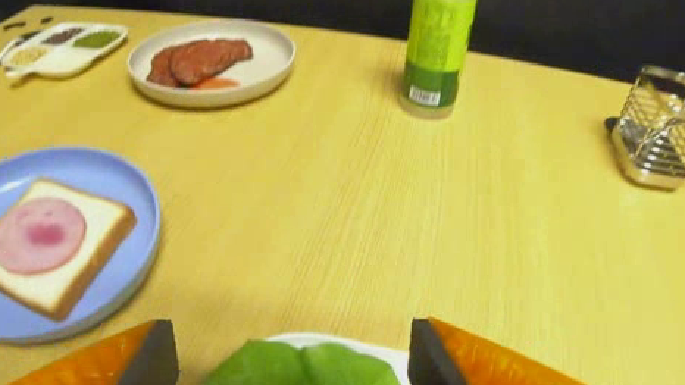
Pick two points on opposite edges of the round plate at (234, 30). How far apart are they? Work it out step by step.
Actual size ~ 20.1 cm
Edge pixels: (130, 72), (294, 55)
Size in pixels = sqrt((294 - 130)**2 + (72 - 55)**2) = 165 px
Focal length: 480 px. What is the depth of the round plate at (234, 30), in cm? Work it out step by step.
Distance from the camera = focal length * actual size / size in pixels = 480 * 20.1 / 165 = 58.5 cm
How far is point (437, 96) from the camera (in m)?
0.474
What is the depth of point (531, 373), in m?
0.101
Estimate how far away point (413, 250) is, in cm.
34.1
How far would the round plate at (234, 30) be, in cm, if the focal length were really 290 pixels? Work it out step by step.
Distance from the camera = focal length * actual size / size in pixels = 290 * 20.1 / 165 = 35.3 cm
